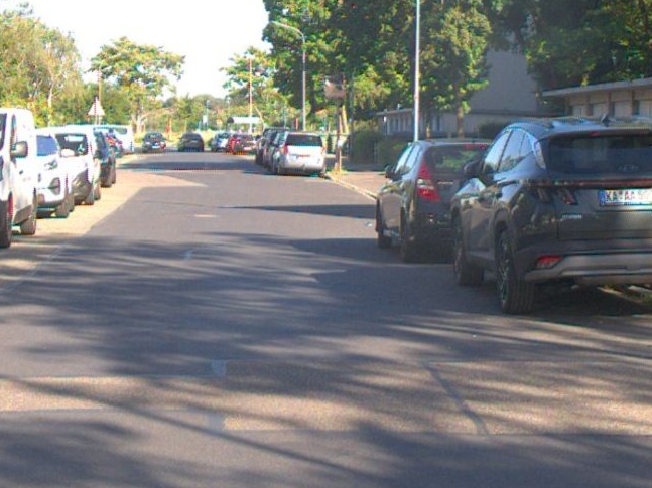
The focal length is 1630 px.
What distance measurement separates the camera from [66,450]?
26.7 ft

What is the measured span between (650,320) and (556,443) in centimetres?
590

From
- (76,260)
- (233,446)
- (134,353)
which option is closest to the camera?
(233,446)

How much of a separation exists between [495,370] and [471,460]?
2909 millimetres

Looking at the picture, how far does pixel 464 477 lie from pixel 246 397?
98.0 inches

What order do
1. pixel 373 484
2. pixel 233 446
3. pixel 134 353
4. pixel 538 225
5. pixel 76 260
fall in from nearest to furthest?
pixel 373 484 < pixel 233 446 < pixel 134 353 < pixel 538 225 < pixel 76 260

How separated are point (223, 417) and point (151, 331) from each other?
3.81 metres

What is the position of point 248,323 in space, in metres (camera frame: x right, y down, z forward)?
(-0.65, 0.64, 13.73)

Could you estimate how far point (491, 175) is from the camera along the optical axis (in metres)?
16.3

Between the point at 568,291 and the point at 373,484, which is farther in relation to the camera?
the point at 568,291

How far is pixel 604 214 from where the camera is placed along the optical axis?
1358 centimetres

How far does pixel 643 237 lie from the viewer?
13.6 metres

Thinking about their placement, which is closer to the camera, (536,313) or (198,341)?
(198,341)

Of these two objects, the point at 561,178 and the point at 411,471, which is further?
the point at 561,178

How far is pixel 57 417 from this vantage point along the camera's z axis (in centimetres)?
914

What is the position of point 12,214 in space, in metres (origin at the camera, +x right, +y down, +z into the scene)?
(-4.44, -0.38, 22.92)

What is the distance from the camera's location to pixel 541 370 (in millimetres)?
11058

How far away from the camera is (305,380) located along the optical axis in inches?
418

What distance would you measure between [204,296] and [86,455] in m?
8.15

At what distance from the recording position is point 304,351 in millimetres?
11939

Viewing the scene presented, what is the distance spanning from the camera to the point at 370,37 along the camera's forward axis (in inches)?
2356

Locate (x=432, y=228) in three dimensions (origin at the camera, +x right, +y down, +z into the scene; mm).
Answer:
(1279, -178, 19614)

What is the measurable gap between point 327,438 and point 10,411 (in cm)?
197
